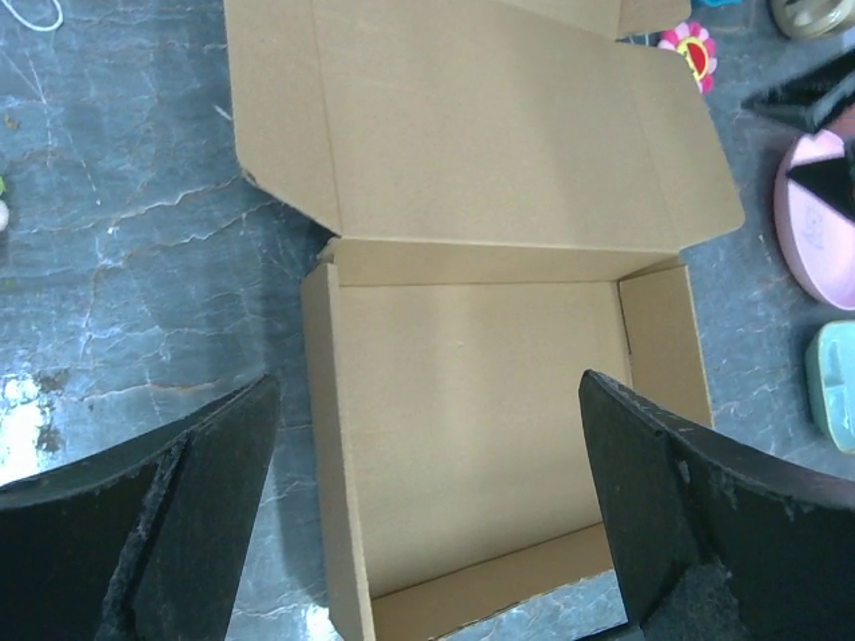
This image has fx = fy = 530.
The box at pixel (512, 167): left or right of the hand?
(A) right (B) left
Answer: A
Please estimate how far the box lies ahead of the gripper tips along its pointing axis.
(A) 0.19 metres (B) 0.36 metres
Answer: A
